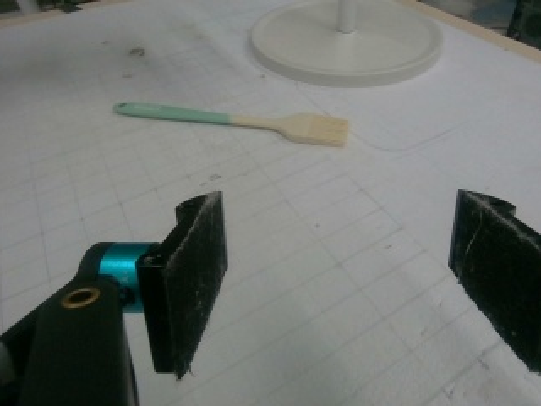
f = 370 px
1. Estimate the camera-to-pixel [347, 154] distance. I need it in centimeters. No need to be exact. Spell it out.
twenty-seven centimetres
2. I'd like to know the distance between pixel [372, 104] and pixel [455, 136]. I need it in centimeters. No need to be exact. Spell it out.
seven centimetres
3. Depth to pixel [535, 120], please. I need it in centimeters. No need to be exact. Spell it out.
twenty-eight centimetres
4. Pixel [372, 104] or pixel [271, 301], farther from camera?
pixel [372, 104]
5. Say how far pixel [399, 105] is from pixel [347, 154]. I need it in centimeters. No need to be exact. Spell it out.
eight centimetres
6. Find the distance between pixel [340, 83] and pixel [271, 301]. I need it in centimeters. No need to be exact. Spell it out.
twenty-two centimetres
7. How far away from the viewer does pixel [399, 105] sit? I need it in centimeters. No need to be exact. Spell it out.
thirty-one centimetres
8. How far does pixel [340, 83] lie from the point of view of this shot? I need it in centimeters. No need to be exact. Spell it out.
thirty-three centimetres
